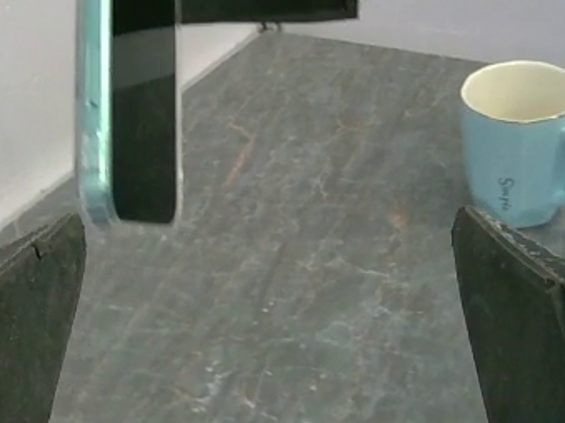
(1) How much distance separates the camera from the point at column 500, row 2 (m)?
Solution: 0.697 metres.
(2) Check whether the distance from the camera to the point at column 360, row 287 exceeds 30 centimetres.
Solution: Yes.
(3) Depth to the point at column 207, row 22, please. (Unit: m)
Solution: 0.263 metres.
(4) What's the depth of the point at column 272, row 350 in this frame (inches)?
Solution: 18.3 inches.
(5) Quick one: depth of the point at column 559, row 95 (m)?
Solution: 0.463 metres.
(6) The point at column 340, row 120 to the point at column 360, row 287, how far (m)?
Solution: 0.228 metres.
